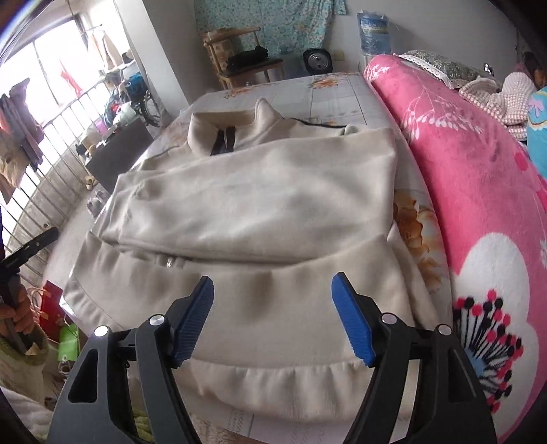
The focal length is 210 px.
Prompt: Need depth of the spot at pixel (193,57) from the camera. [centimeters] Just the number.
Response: 134

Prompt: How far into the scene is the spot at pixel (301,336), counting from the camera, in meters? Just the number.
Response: 0.14

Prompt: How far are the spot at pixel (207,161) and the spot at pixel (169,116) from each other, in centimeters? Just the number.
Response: 184

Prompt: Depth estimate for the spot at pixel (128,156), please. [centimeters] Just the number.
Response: 126

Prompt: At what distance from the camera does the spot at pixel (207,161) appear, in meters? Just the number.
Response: 0.30

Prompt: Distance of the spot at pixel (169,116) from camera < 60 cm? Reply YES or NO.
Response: NO

